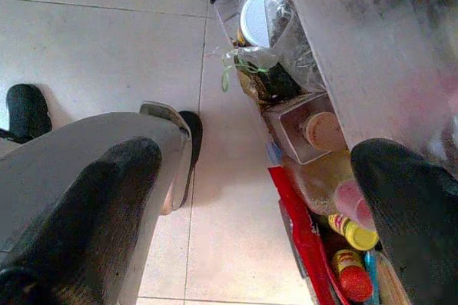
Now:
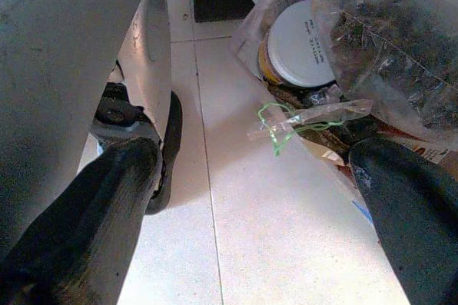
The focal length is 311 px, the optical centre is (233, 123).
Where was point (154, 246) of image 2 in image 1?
hidden
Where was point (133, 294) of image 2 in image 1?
hidden
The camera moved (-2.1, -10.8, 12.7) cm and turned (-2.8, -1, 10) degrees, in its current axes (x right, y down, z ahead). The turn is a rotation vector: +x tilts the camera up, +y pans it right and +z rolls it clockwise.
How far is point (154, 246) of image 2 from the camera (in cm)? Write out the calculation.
In image 1: hidden, so can't triangulate
Depth ≈ 50.7 cm
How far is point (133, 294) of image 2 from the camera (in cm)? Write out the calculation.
In image 1: hidden, so can't triangulate
Depth ≈ 50.4 cm
